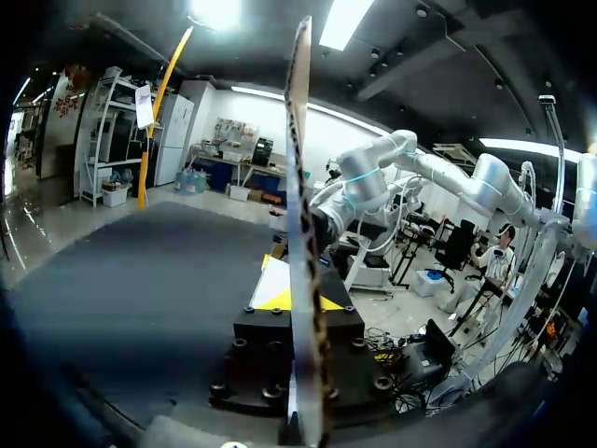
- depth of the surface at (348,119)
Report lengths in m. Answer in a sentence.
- The range from the camera to the surface at (348,119) is 4.360 m.
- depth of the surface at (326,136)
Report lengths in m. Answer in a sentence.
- The range from the camera to the surface at (326,136) is 4.628 m.
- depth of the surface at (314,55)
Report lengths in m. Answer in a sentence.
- The range from the camera to the surface at (314,55) is 2.785 m.
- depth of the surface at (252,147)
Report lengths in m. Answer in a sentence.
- The range from the camera to the surface at (252,147) is 4.527 m.
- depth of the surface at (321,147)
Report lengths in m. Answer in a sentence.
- The range from the camera to the surface at (321,147) is 4.675 m.
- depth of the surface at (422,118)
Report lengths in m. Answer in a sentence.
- The range from the camera to the surface at (422,118) is 3.871 m.
